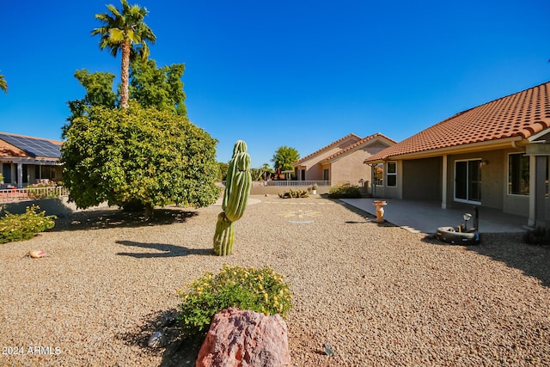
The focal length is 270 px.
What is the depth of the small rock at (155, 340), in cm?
306.4
